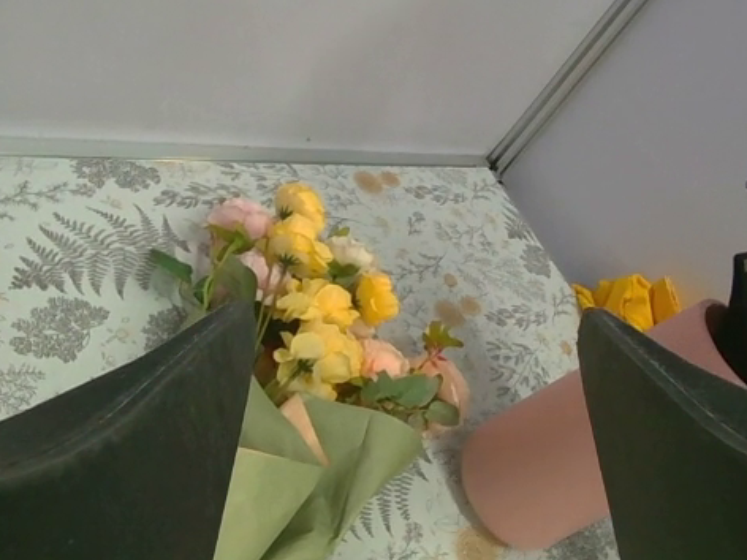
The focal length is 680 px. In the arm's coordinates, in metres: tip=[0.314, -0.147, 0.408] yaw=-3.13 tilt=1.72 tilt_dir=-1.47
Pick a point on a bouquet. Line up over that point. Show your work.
Bouquet: at (339, 438)
Where the gripper would land: below the image
Offset right in the image ~ 0.117 m
Offset up in the image ~ 0.192 m
Image right, in the arm's axes = (cos(yaw), sin(yaw)) = (cos(-3.13), sin(-3.13)) = (-1.000, -0.012)
Image up, in the arm's axes = (-sin(yaw), cos(yaw)) = (0.012, -1.000)
Move = offset right * image right + offset up * image up = 0.117 * (-1.000, -0.012) + 0.192 * (0.012, -1.000) = (-0.115, -0.193) m
New position = tip + move = (0.314, -0.147) + (-0.115, -0.193) = (0.199, -0.340) m
Distance to move = sqrt((-0.115)**2 + (-0.193)**2) = 0.225 m
Lined up to begin with (within 0.02 m)? 0.225 >= 0.02, so no
